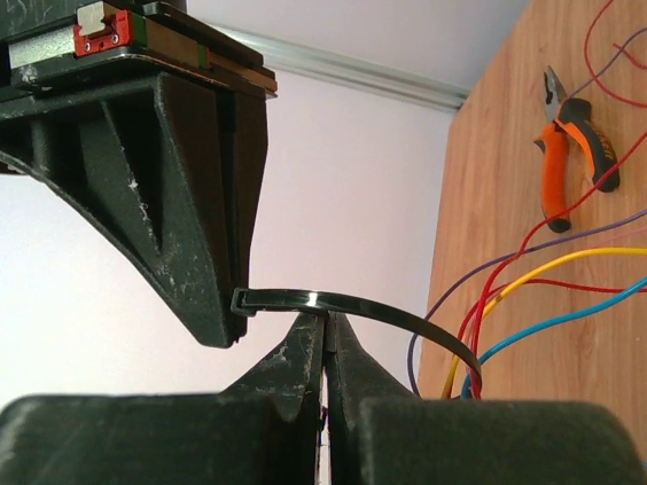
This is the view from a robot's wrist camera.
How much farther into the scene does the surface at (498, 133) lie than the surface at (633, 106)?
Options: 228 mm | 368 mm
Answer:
228 mm
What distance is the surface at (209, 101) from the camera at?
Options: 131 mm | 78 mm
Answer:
131 mm
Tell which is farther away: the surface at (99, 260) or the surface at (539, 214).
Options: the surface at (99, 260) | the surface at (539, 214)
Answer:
the surface at (99, 260)
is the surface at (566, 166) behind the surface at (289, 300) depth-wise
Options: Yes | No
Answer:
Yes
